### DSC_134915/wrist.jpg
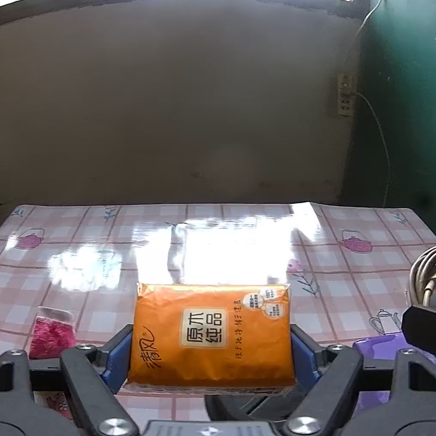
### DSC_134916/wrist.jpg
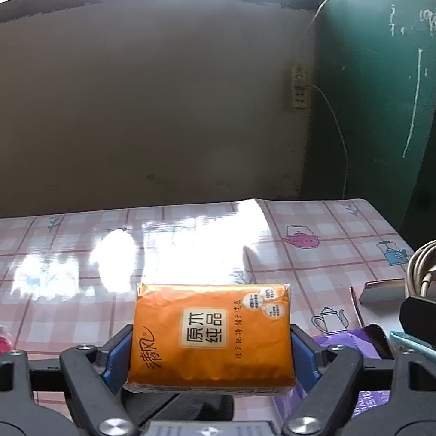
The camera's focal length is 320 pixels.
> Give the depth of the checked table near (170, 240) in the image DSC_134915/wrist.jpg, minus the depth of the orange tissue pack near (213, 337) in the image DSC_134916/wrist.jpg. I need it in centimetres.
39.0 centimetres.
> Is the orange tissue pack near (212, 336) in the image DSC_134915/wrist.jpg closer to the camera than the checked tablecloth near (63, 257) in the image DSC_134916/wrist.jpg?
Yes.
